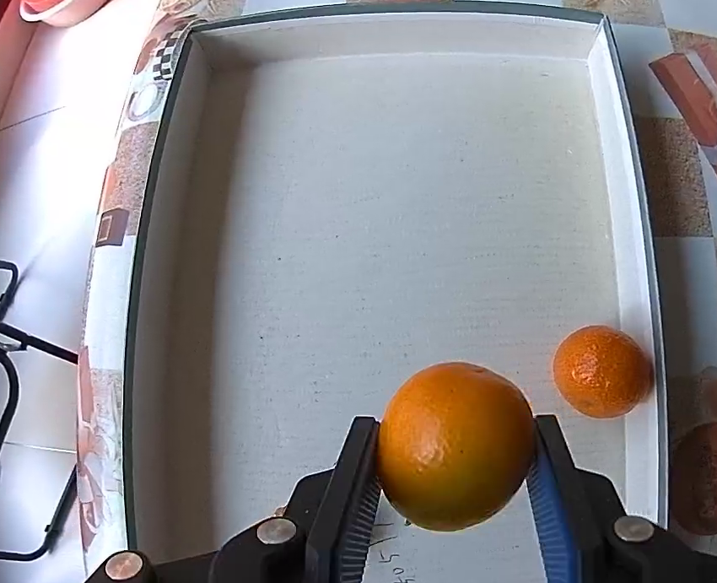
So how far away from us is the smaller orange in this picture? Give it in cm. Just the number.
16.5
